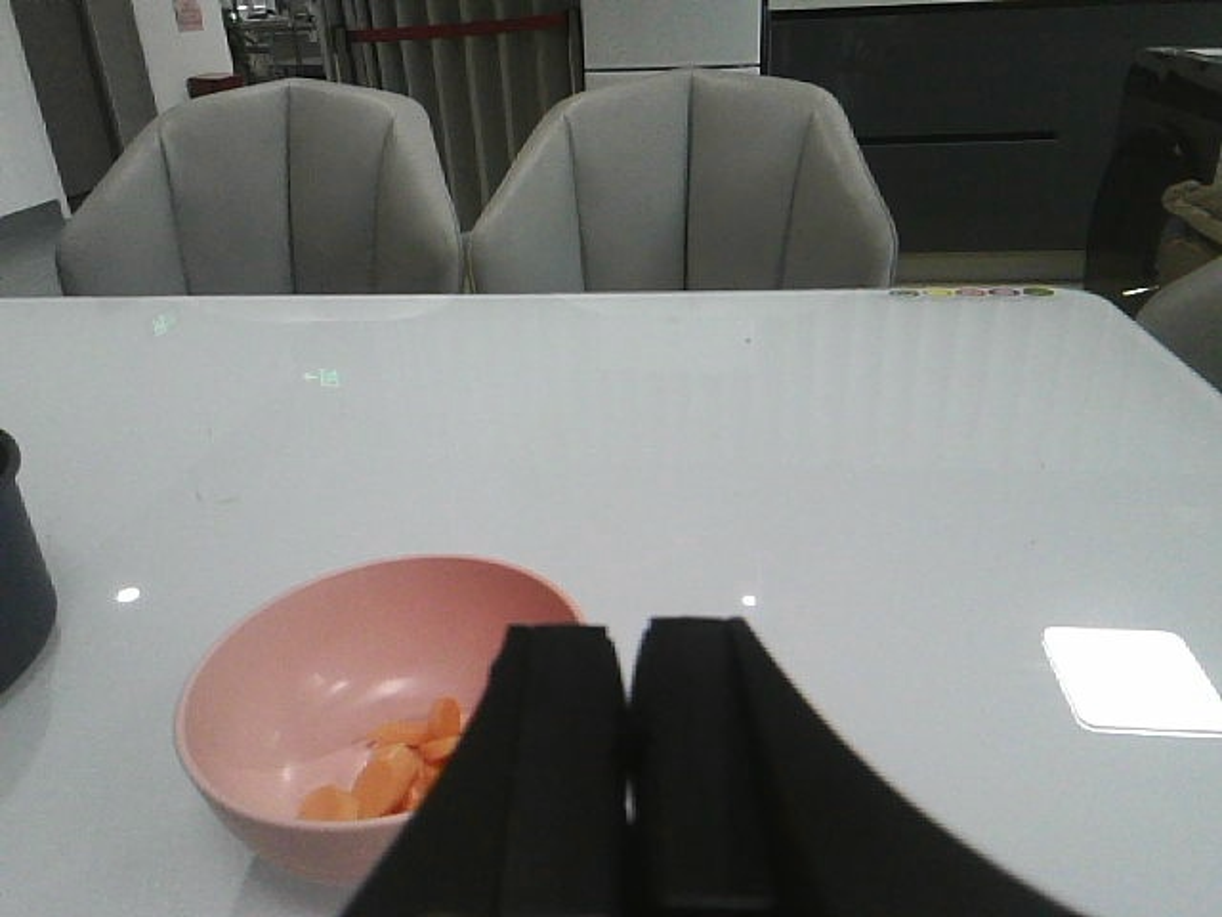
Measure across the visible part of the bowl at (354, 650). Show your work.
Actual size ≈ 13.4 cm
Edges: (232, 830), (458, 556)
Apparent size = sqrt((458 - 232)^2 + (830 - 556)^2) = 355 px
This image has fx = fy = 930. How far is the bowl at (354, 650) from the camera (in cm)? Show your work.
Distance = focal length * actual size / apparent size = 930 * 13.4 / 355 = 35.1 cm
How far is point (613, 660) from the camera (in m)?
0.103
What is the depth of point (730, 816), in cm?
8.3
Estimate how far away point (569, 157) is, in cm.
108.5
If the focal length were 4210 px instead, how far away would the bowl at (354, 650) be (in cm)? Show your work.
Distance = focal length * actual size / apparent size = 4210 * 13.4 / 355 = 158.9 cm
